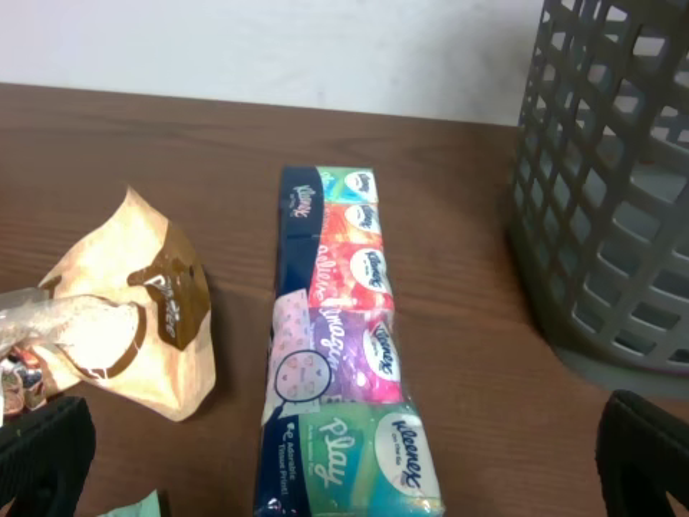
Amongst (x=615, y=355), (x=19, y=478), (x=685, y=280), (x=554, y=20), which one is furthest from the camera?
(x=554, y=20)

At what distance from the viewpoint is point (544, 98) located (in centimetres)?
32.4

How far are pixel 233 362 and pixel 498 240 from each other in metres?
0.25

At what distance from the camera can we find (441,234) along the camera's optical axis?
1.354 ft

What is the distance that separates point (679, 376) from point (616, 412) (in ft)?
0.80

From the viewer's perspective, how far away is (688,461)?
70mm

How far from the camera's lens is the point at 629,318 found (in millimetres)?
250

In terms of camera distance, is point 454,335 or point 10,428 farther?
point 454,335

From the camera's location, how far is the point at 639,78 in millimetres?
209

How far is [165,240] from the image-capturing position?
29.0cm

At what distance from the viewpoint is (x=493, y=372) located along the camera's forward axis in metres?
0.30

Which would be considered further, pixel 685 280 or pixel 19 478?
pixel 685 280

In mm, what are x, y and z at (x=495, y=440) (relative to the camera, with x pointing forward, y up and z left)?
(266, -102, -84)

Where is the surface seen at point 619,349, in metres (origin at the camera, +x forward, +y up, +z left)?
(0.266, -0.050, -0.151)

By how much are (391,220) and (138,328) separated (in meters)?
0.24

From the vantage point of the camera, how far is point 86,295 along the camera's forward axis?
0.26 meters

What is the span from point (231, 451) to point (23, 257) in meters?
0.24

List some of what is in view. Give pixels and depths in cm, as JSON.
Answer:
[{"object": "multicoloured Kleenex tissue pack", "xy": [339, 345], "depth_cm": 22.4}]
